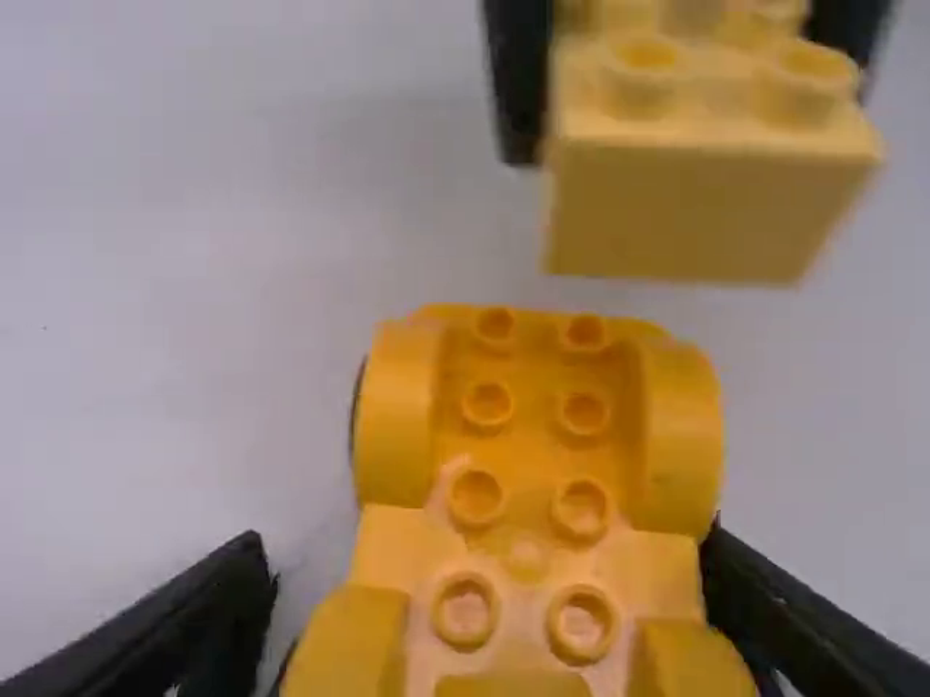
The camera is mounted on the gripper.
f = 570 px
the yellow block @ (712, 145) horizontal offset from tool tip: Right 2.2 cm.
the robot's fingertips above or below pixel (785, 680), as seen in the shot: Above.
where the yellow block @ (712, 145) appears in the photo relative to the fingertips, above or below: Above.
